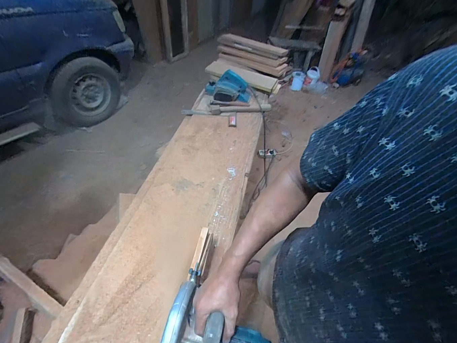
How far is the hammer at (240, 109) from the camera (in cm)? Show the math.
Edge pixels: (209, 109), (271, 108)
Physical size across the line of sight ≈ 34.8 cm
Size in the image = sqrt((271 - 209)^2 + (109 - 108)^2) = 62 px
Focal length ≈ 220 px
Distance from the camera = focal length * physical size / size in the image = 220 * 34.8 / 62 = 123.5 cm
